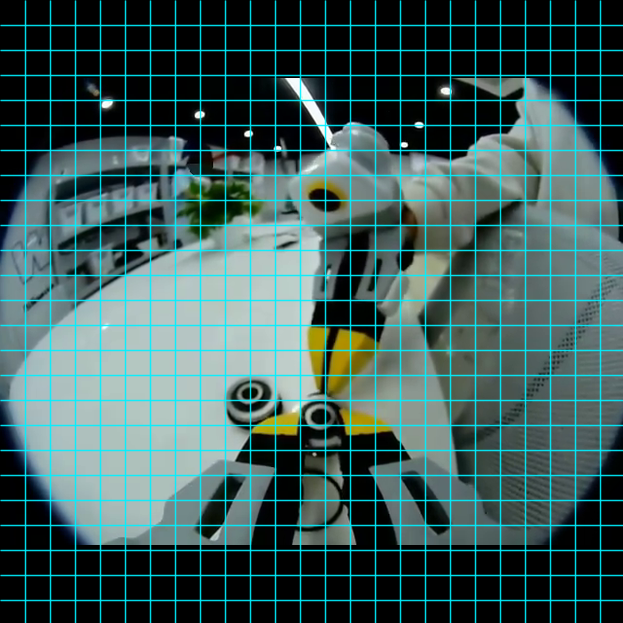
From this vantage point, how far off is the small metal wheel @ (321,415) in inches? Approx. 4.7 inches
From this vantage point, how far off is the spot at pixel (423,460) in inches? Approx. 2.1 inches
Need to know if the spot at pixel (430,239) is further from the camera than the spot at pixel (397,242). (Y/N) Y
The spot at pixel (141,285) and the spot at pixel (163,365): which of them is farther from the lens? The spot at pixel (141,285)
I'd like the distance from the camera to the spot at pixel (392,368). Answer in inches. Approx. 7.1 inches
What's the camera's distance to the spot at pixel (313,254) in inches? Approx. 21.7 inches
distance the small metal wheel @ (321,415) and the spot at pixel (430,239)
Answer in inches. Approx. 8.0 inches
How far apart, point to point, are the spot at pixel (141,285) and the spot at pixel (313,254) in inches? Approx. 21.9 inches
